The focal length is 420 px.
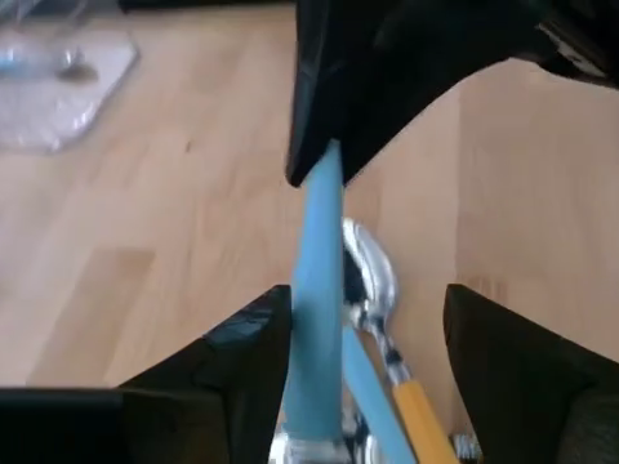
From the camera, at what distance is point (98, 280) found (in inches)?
10.73

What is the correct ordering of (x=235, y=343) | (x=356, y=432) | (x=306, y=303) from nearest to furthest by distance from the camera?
(x=235, y=343) < (x=306, y=303) < (x=356, y=432)

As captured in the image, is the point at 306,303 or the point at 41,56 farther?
the point at 41,56

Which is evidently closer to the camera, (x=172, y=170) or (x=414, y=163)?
(x=414, y=163)

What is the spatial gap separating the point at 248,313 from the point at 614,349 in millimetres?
194

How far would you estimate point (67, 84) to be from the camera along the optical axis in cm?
39.8

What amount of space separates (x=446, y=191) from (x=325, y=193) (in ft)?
0.52

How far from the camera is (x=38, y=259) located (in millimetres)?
291

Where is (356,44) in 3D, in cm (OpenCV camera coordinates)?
(1.3, -5.0, 11.1)

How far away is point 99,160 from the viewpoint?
337mm

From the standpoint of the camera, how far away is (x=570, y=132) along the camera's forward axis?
0.27 metres

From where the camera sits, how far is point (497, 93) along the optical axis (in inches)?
11.71

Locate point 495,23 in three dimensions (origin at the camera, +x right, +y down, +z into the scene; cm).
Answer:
(5.1, -5.7, 11.1)

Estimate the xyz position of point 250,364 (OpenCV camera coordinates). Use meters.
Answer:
(-0.010, 0.022, 0.068)

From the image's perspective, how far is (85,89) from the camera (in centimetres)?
39.1

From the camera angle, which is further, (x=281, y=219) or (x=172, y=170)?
(x=172, y=170)

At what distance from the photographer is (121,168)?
0.33 meters

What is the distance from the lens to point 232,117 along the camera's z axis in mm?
335

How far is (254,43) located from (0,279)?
0.911 feet

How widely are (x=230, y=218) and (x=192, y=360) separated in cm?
21.8

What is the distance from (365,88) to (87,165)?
0.29m

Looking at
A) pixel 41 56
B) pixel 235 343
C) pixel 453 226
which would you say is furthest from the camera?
pixel 41 56
